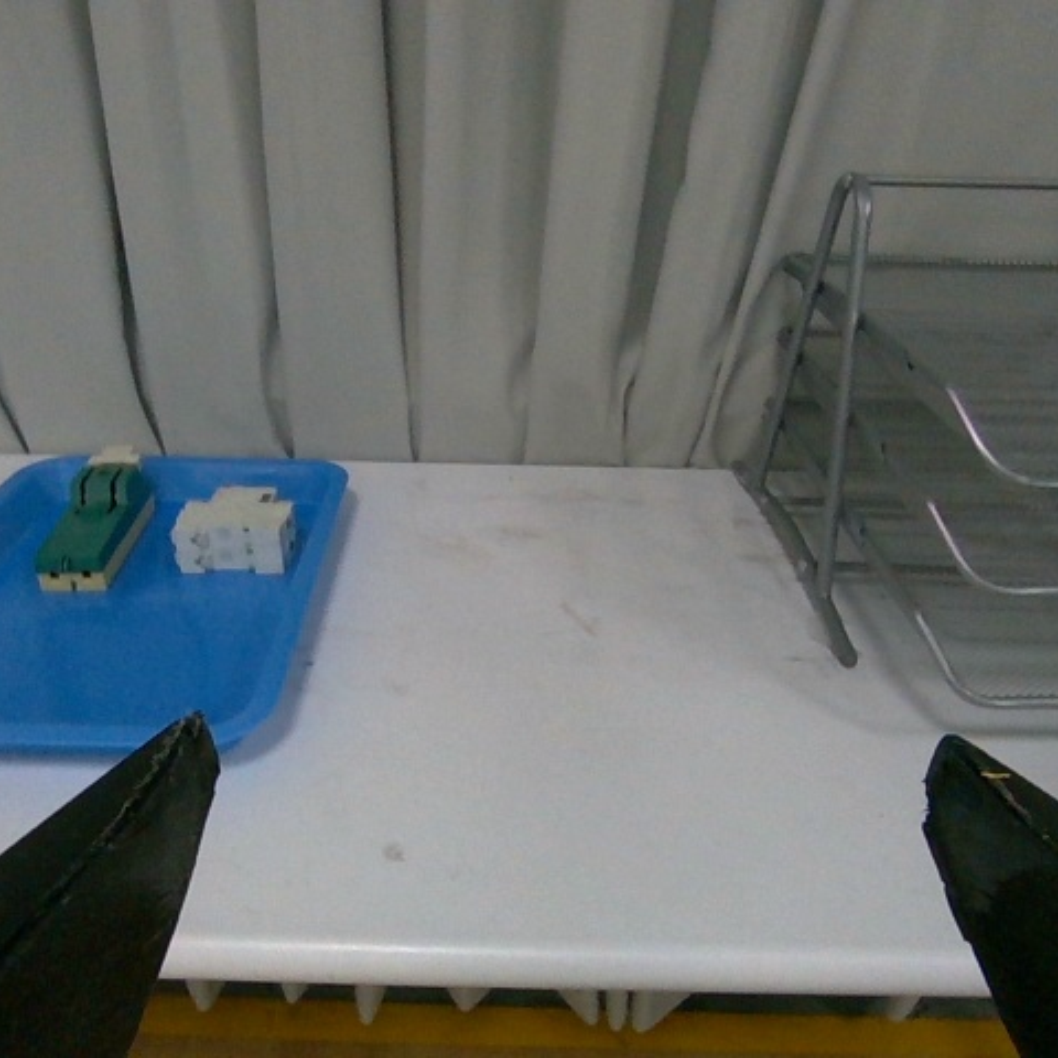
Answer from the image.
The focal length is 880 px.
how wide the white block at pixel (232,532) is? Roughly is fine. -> around 8 centimetres
